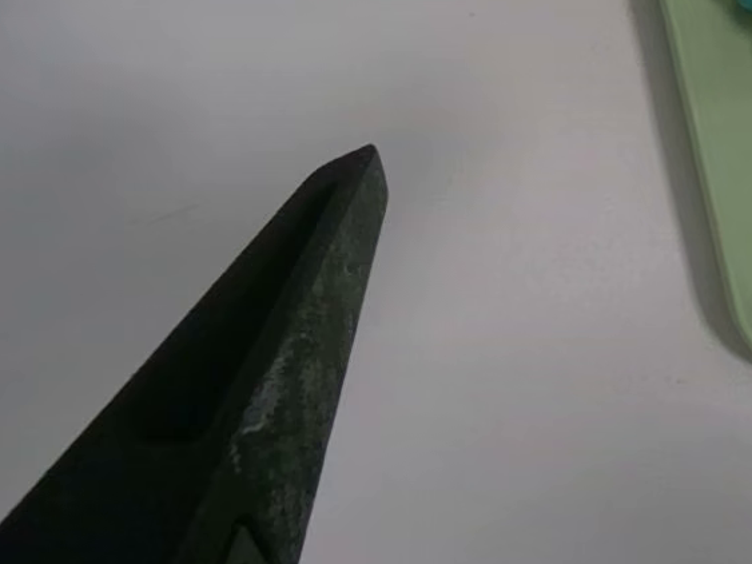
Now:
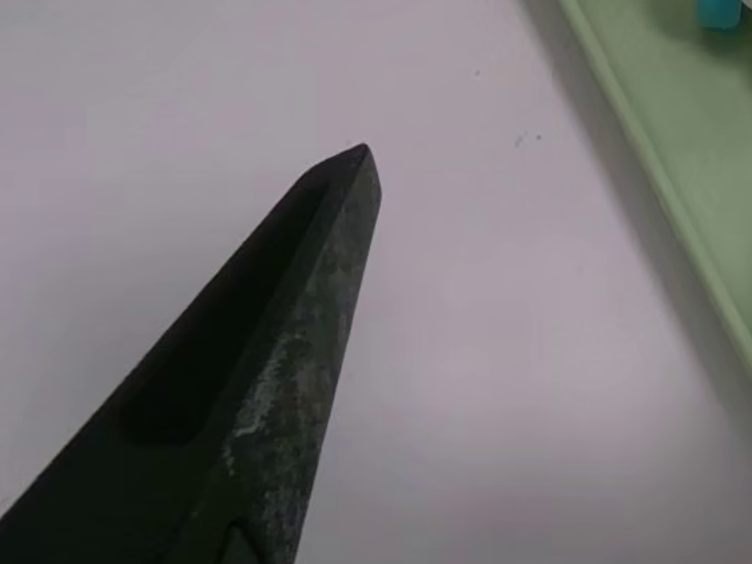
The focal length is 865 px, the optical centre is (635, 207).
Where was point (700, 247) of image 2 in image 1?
[704, 153]
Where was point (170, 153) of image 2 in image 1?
out of view
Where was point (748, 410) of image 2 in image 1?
[703, 258]
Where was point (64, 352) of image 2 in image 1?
[243, 110]
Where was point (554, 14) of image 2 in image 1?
out of view
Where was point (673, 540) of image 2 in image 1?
[642, 323]
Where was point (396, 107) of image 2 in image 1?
out of view
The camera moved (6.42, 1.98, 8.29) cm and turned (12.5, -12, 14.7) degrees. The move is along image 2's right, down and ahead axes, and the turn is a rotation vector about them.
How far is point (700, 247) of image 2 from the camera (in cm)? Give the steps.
Match in image 1: (704, 153)
Lens distortion: small
Without the rotation = (704, 153) rotated by (-12.5, 12, -14.7) degrees = (900, 302)
Shift in x = 900 - 700 = 200 px
Pixels from centre = 900 - 635 = 265 px
Depth = (focal length · move right - pixels from centre · move ahead) / shift = (865 · 6.42 - 265 · 8.29) / 200 = (5553.3 - 2196.85) / 200 = 3356.45 / 200 = 16.8 cm
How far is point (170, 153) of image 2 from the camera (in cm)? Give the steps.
Match in image 1: out of view, so can't triangulate
Estimated depth ≈ 19.1 cm
